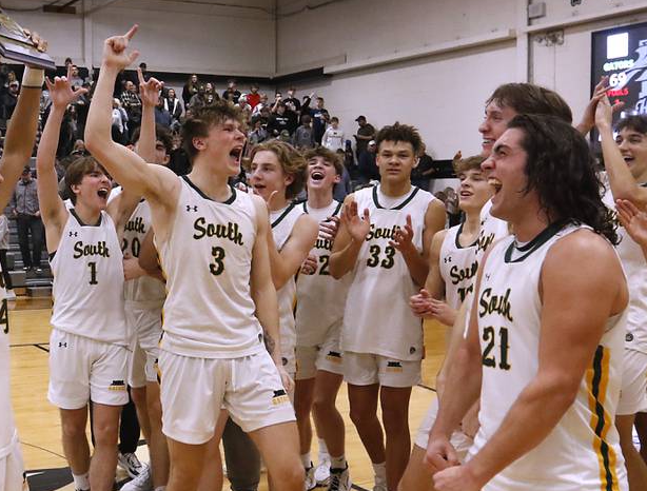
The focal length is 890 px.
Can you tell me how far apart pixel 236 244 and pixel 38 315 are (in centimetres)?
1103

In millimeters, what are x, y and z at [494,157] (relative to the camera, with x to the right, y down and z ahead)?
(544, -280, 2849)

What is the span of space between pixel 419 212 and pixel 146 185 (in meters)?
1.97

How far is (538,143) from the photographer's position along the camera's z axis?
2.77 meters

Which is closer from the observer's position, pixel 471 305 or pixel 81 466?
pixel 471 305

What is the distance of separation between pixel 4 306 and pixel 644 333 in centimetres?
327

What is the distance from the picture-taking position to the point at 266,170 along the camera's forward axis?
17.5ft

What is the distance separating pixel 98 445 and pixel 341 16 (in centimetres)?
2283

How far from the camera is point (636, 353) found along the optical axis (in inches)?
189

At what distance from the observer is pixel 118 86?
77.6 ft

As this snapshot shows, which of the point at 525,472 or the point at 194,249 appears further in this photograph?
the point at 194,249

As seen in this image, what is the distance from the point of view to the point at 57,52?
26.1m

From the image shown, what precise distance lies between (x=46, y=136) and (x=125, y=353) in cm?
132

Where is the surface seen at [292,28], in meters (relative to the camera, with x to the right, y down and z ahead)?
(-1.00, -6.94, 28.53)

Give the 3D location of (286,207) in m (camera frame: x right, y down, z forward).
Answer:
(-0.24, -0.24, 5.58)

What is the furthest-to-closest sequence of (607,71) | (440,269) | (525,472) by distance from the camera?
(607,71) > (440,269) > (525,472)

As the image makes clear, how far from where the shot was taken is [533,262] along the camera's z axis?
8.84 feet

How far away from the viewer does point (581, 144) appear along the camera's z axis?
2796mm

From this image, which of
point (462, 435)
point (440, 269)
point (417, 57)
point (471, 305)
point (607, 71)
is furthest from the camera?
point (417, 57)

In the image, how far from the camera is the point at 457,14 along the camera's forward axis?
2219cm

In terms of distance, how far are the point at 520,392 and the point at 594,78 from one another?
55.3 feet

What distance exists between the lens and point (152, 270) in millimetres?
5131
